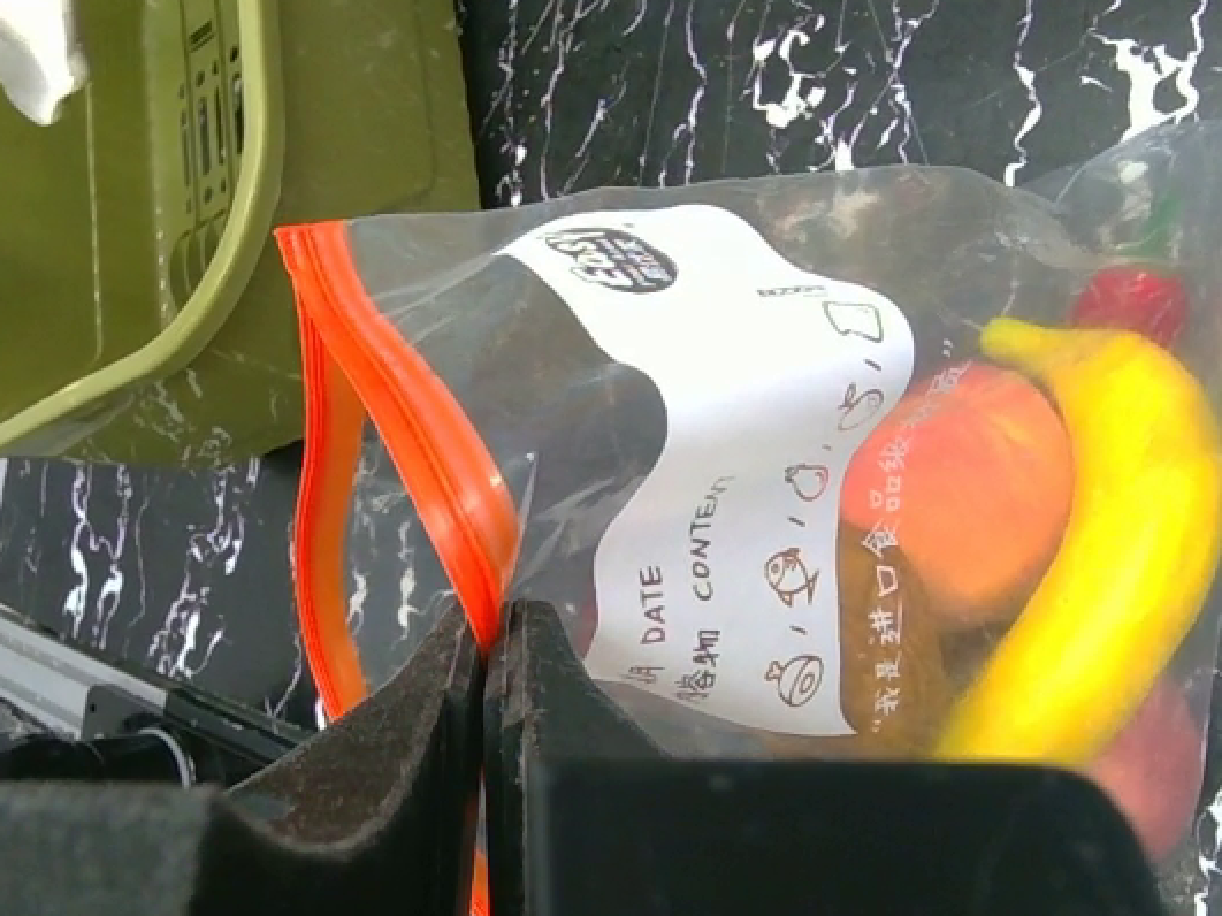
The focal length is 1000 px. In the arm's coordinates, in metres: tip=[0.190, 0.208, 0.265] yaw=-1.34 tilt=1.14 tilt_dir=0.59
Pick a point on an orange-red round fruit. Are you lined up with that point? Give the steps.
Orange-red round fruit: at (963, 466)
Spot straight below the gripper: (941, 630)
Error right in the image: about 0.037 m
Error up in the image: about 0.039 m
Image right, in the arm's axes = (cos(yaw), sin(yaw)) = (cos(-1.34), sin(-1.34)) = (0.229, -0.973)
Image up, in the arm's axes = (-sin(yaw), cos(yaw)) = (0.973, 0.229)
Move = error right * image right + error up * image up = 0.037 * (0.229, -0.973) + 0.039 * (0.973, 0.229) = (0.046, -0.027) m
New position = tip + move = (0.190, 0.208) + (0.046, -0.027) = (0.236, 0.181) m
Length of the move = sqrt(0.046^2 + (-0.027)^2) = 0.053 m
Lined up (within 0.02 m)? 0.053 >= 0.02, so no
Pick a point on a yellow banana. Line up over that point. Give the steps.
Yellow banana: at (1110, 611)
Spot straight below the gripper: (941, 630)
Error right in the image: about 0.063 m
Error up in the image: about 0.003 m
Image right, in the arm's axes = (cos(yaw), sin(yaw)) = (cos(-1.34), sin(-1.34)) = (0.229, -0.973)
Image up, in the arm's axes = (-sin(yaw), cos(yaw)) = (0.973, 0.229)
Move = error right * image right + error up * image up = 0.063 * (0.229, -0.973) + 0.003 * (0.973, 0.229) = (0.017, -0.061) m
New position = tip + move = (0.190, 0.208) + (0.017, -0.061) = (0.207, 0.147) m
Length of the move = sqrt(0.017^2 + (-0.061)^2) = 0.063 m
Lined up before the move (within 0.02 m)? 0.063 >= 0.02, so no
